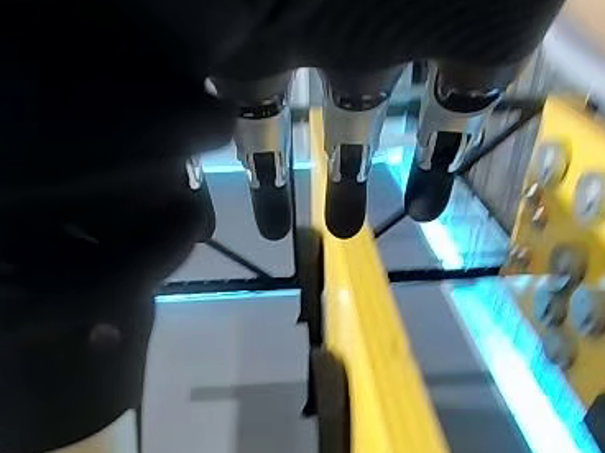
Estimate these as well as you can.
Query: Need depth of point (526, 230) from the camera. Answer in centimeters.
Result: That's 107.6 centimeters.
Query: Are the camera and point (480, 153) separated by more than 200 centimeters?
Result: No
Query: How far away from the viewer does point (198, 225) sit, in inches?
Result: That's 3.0 inches.
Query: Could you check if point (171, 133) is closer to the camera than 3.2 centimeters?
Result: No
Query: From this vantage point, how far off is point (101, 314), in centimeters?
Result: Looks like 6.2 centimeters.
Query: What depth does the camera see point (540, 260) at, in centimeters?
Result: About 101.5 centimeters.
